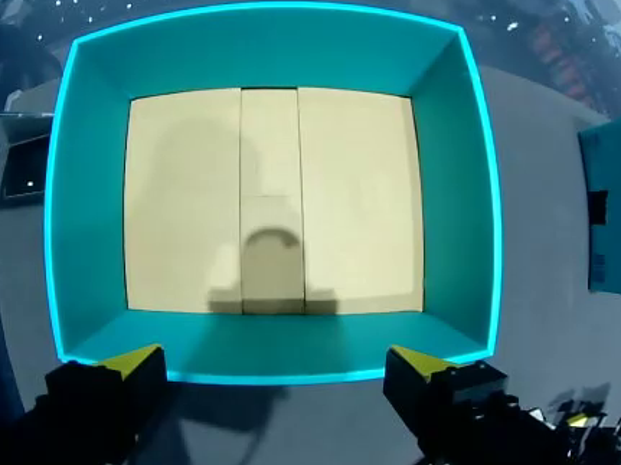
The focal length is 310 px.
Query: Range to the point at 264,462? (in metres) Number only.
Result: 0.327
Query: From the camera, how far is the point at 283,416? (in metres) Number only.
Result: 0.331
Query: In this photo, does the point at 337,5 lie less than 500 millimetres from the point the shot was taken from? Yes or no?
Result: Yes.
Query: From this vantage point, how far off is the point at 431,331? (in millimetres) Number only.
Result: 267
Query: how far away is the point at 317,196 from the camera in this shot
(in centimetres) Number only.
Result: 33.3
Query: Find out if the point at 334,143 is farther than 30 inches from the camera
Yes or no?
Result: No.
